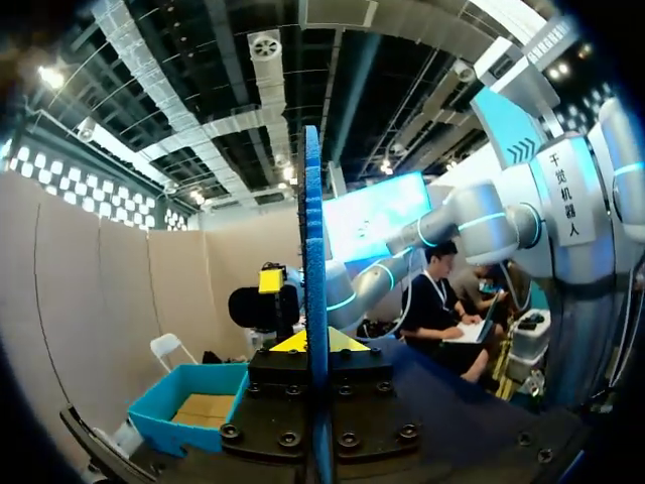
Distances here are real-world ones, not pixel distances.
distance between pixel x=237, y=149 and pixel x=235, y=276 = 14.1 feet
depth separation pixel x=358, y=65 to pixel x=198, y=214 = 12.2 feet
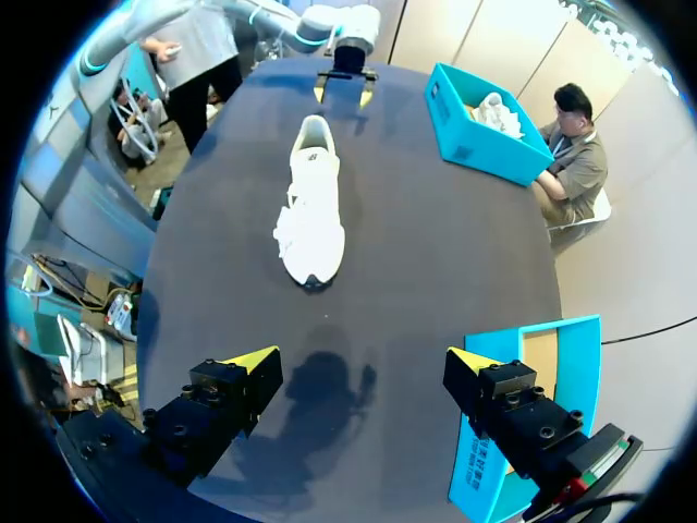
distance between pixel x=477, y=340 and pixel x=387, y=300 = 0.6 feet
